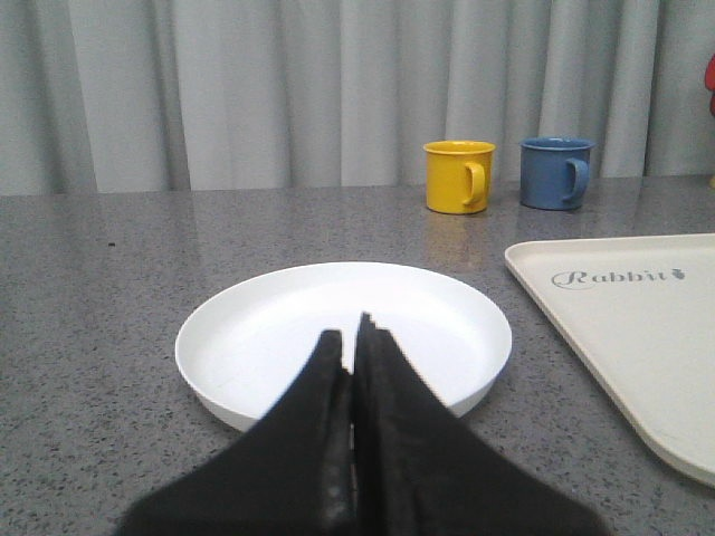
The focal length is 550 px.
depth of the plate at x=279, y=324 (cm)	35.4
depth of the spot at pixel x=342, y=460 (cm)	7.9
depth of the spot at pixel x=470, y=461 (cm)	7.0
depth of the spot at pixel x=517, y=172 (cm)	73.5
